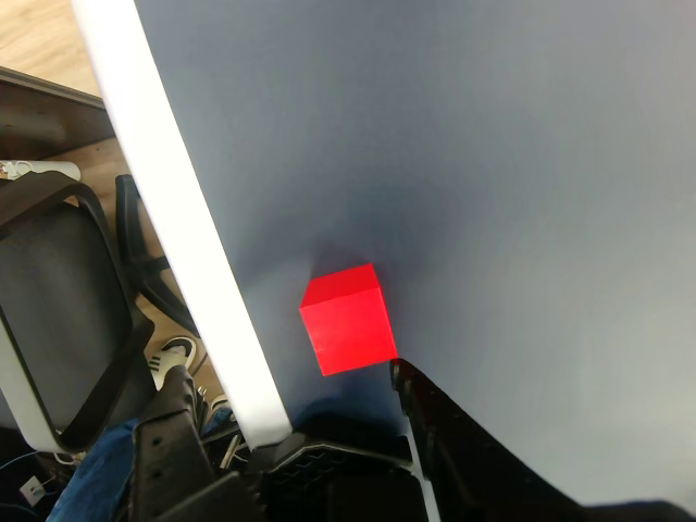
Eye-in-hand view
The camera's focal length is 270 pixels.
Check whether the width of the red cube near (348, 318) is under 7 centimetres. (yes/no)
Yes.
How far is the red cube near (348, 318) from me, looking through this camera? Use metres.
Approximately 0.114 metres.
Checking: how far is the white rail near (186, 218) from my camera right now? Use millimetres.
Approximately 143 millimetres.
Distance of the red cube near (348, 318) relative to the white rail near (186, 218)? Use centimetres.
Approximately 10.2 centimetres.
